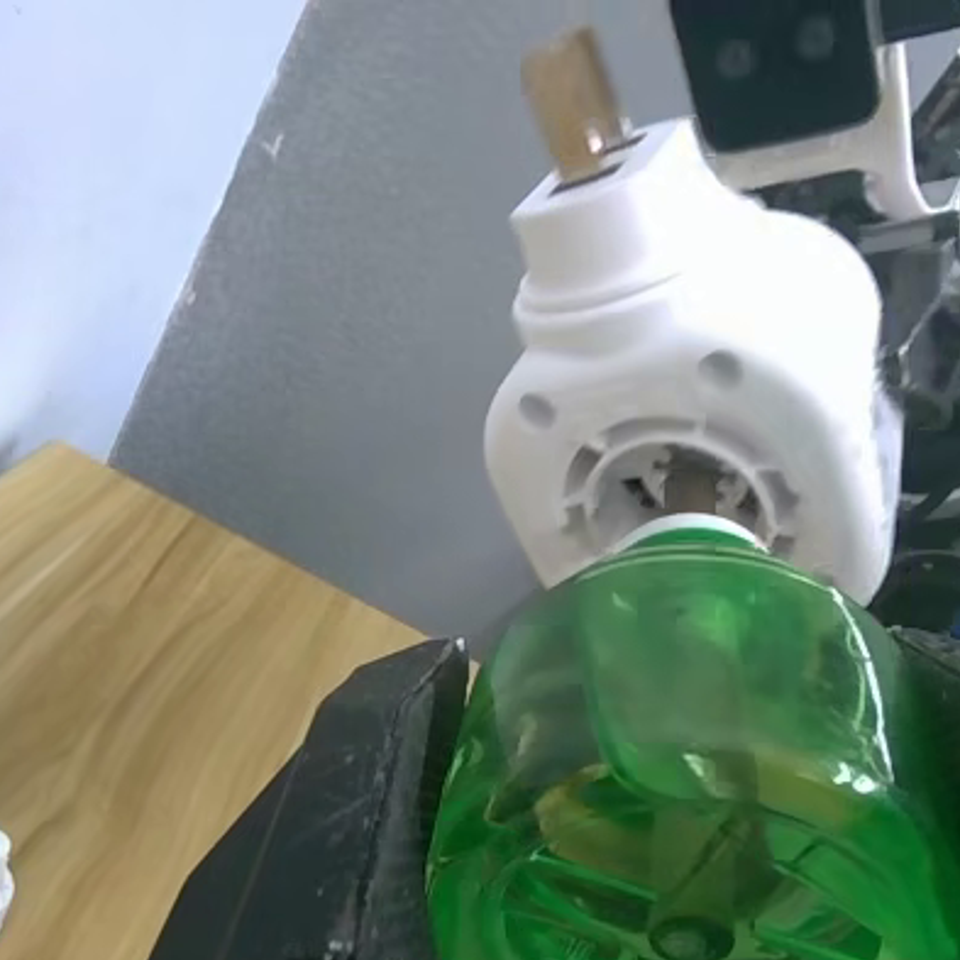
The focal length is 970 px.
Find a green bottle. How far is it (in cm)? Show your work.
Location: (692, 885)
Edges: (431, 882), (925, 752)
Apparent size = √((925 − 431)² + (882 − 752)²) = 511 px
Actual size ≈ 4.1 cm
Distance = focal length × actual size ÷ apparent size = 970 × 4.1 ÷ 511 = 7.8 cm
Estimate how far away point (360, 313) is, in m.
0.709
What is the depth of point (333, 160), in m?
0.641
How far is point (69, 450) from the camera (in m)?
0.532
